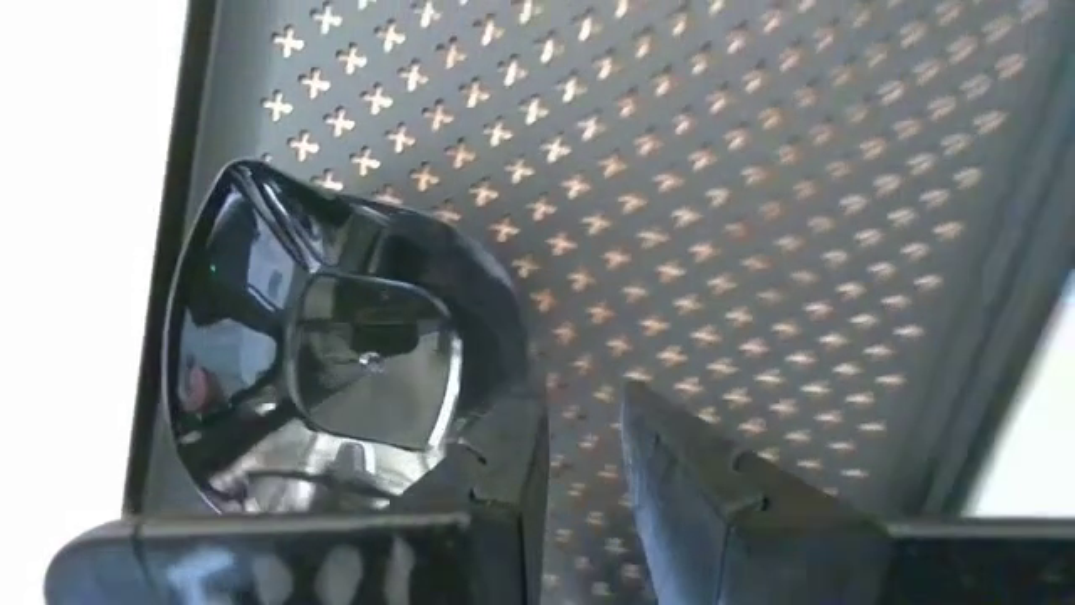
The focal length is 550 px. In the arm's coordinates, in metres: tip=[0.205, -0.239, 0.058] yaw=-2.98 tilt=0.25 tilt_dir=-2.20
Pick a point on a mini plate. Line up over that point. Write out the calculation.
Mini plate: pixel (336, 362)
Where the gripper would land: (546, 344)
Offset right in the picture: about -0.058 m
Offset up in the picture: about -0.003 m
Picture right, in the arm's axes = (cos(yaw), sin(yaw)) = (cos(-2.98), sin(-2.98)) = (-0.987, -0.161)
Picture up, in the arm's axes = (-sin(yaw), cos(yaw)) = (0.161, -0.987)
Move = offset right * picture right + offset up * picture up = -0.058 * (-0.987, -0.161) + (-0.003) * (0.161, -0.987) = (0.057, 0.012) m
Goal = tip + move = (0.205, -0.239) + (0.057, 0.012) = (0.262, -0.227) m
Length of the move = sqrt(0.057^2 + 0.012^2) = 0.058 m
Lined up to begin with (within 0.02 m)? 0.058 >= 0.02, so no
